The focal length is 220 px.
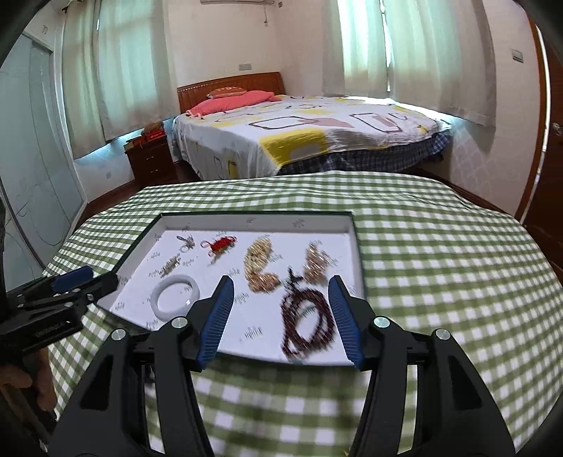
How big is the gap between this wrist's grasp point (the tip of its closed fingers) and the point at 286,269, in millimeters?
140

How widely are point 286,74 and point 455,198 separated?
275.8 cm

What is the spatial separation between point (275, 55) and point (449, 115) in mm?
2353

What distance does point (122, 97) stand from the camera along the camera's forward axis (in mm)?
1496

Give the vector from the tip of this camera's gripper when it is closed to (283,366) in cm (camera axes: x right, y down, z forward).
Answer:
(0.0, 9.2, 4.1)

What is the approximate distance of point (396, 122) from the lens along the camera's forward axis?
3.083 ft

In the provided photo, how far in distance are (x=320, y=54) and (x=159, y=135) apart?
6.152 feet

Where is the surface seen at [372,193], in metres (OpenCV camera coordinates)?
(0.201, -0.074, 0.445)

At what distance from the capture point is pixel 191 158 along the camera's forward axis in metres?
1.505

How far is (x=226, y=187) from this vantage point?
49.2 cm

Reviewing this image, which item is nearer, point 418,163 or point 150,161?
point 418,163

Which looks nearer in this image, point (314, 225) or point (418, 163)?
point (314, 225)

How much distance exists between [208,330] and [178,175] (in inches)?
91.72

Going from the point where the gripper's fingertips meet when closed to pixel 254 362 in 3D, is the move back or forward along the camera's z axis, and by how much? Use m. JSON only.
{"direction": "forward", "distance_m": 0.046}

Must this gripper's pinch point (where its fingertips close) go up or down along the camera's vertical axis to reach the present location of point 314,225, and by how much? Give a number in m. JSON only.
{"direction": "up", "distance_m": 0.038}

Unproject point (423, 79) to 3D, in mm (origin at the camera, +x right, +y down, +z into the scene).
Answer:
(993, -1030, 1007)

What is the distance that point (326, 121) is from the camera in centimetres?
74.9

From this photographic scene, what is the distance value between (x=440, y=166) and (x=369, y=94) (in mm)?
829

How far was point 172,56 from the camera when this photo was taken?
156.0 cm

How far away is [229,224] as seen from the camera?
1.116 feet

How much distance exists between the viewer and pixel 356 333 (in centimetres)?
7.1

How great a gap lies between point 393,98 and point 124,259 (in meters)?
1.900

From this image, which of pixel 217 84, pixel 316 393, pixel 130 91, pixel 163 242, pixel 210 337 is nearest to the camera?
pixel 210 337

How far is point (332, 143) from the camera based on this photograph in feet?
2.121

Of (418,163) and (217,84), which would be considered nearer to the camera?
(418,163)

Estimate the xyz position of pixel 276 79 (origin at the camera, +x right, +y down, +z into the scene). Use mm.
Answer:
(-62, -1955, 2408)

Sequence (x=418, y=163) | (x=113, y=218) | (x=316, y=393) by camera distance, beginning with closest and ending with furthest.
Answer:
(x=316, y=393), (x=113, y=218), (x=418, y=163)
